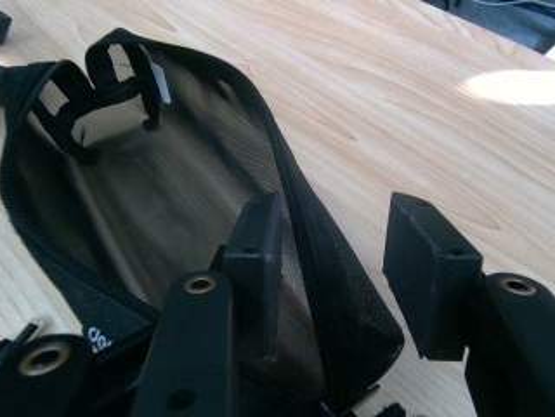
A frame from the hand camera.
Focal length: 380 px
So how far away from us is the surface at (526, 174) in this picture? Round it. 22 cm
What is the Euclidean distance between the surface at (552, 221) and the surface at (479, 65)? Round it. 14 cm
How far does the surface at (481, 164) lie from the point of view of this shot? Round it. 23 cm
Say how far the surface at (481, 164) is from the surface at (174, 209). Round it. 18 cm
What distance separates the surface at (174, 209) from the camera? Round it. 20 cm
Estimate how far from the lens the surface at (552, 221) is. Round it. 20 cm
